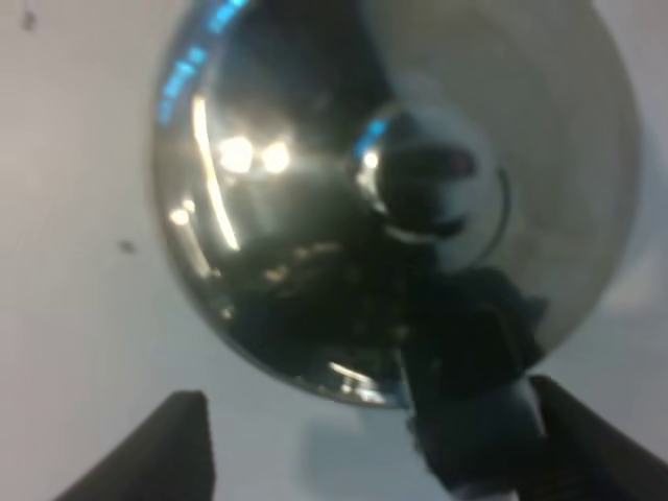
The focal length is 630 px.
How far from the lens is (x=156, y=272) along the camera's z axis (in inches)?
7.57

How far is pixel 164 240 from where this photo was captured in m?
0.189

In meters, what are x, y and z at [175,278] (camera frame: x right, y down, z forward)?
(-0.048, 0.008, 0.192)

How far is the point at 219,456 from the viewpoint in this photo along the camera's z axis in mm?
200

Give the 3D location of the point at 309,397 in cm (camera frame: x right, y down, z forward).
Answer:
(-0.8, 4.6, 19.9)

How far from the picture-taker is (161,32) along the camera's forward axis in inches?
7.15

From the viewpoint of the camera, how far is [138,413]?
20.0 cm

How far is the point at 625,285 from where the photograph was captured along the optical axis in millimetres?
202

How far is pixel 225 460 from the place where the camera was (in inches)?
7.91

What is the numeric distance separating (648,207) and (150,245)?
0.153 meters

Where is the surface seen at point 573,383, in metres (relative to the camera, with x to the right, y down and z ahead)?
(0.076, 0.042, 0.205)

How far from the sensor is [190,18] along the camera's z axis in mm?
178

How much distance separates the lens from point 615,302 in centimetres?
20.3
